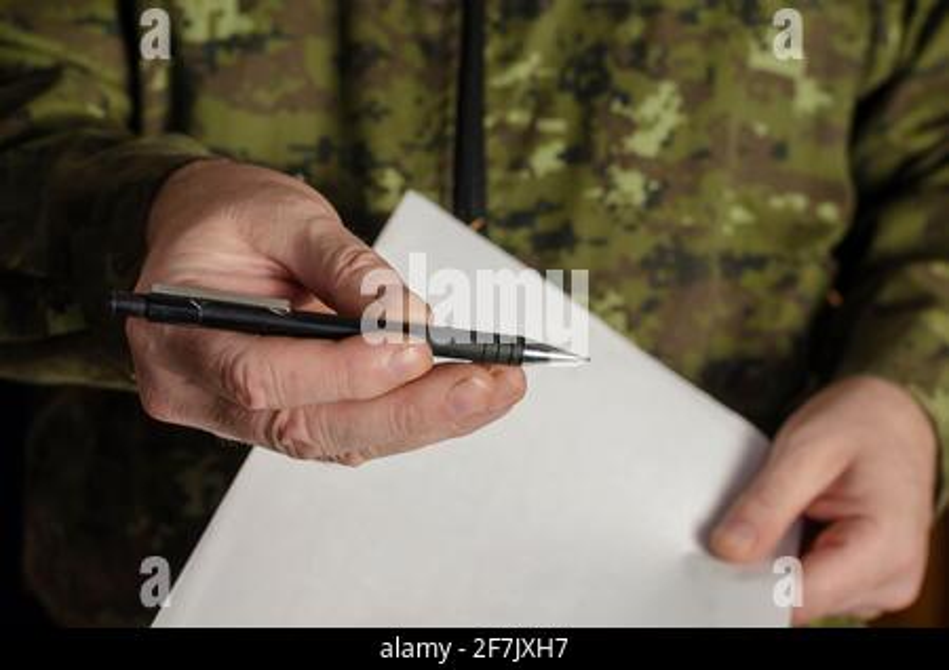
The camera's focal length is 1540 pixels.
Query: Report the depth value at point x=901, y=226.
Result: That's 0.742 m.
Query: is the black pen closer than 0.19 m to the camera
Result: no
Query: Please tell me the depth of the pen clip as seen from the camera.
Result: About 0.421 m.
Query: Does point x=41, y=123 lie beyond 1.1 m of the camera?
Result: no
